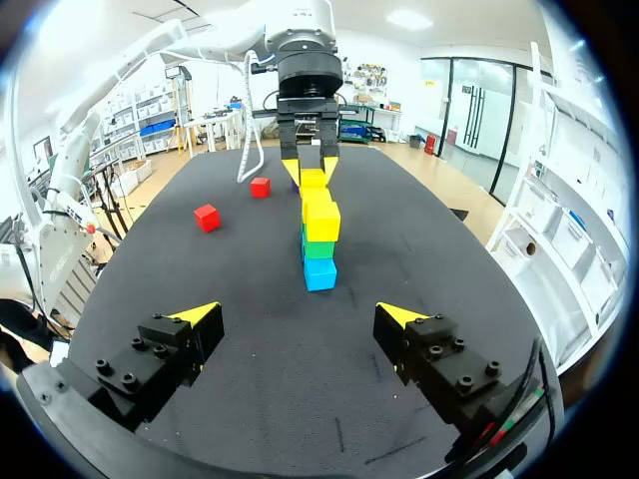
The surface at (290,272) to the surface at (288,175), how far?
Around 30.0 cm, point to point.
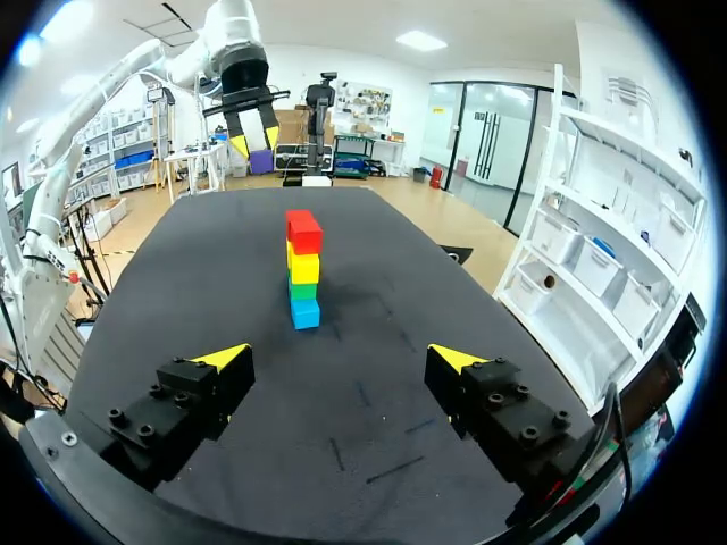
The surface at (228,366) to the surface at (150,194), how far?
Around 443.1 cm, point to point.
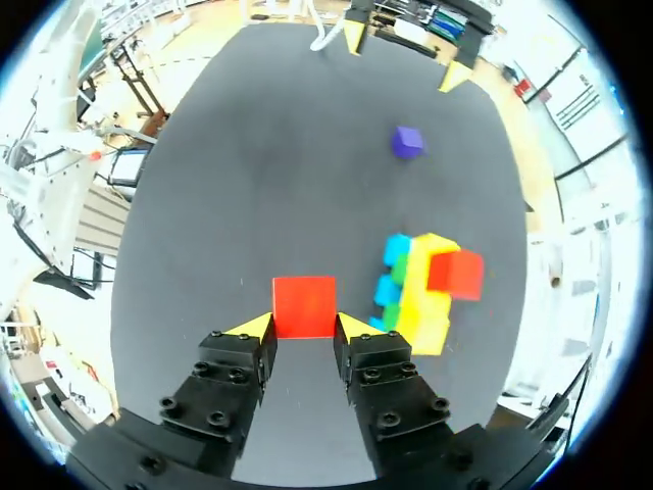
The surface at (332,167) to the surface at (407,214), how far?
Around 10.7 cm, point to point.
